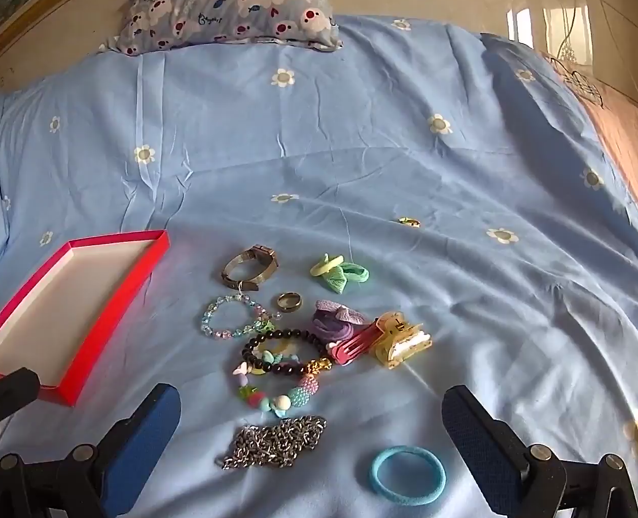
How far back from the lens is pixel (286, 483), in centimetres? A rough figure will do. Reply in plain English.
Pixel (286, 483) appears at a camera distance of 14cm.
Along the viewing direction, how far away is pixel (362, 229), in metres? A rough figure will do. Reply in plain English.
From where the picture was taken, pixel (362, 229) is about 0.38m away.
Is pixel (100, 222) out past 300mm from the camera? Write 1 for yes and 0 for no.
1
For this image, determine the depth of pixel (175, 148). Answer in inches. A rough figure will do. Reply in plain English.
The z-distance from the camera to pixel (175, 148) is 23in.
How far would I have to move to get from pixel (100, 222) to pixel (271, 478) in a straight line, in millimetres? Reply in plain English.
The real-world distance between pixel (100, 222) and pixel (271, 478) is approximately 681mm.
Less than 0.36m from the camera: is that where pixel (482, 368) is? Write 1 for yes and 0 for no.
1
